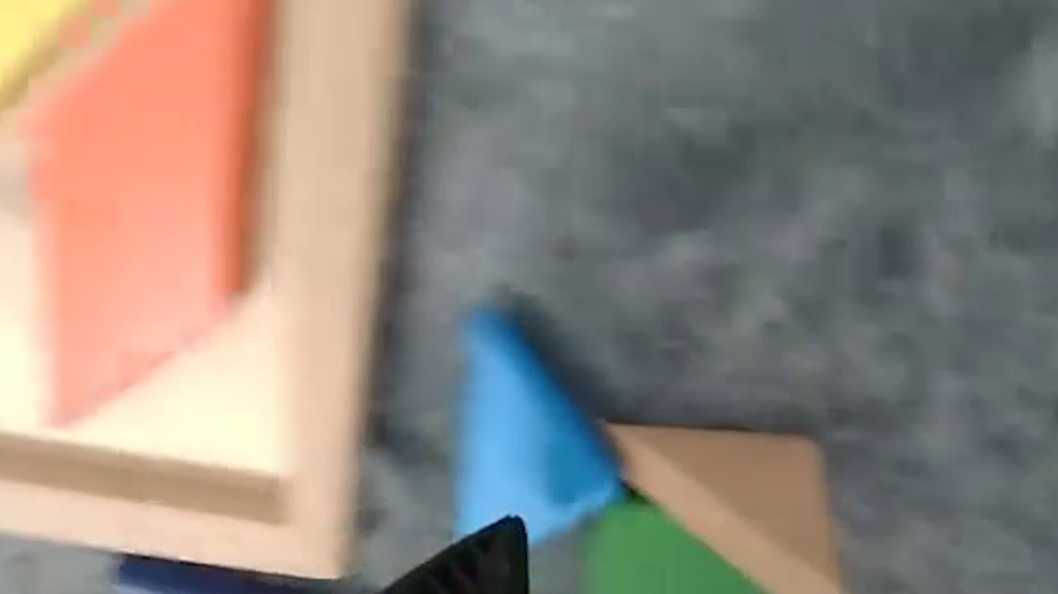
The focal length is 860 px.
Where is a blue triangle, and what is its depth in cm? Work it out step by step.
Location: (518, 443)
Edges: (540, 350), (540, 541)
Size in the image = 541 - 350 = 191 px
Actual size ≈ 3.2 cm
Distance from the camera = focal length × actual size / size in the image = 860 × 3.2 / 191 = 14.4 cm
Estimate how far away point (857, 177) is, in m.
0.125
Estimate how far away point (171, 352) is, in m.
0.132
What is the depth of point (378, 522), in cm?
15.3
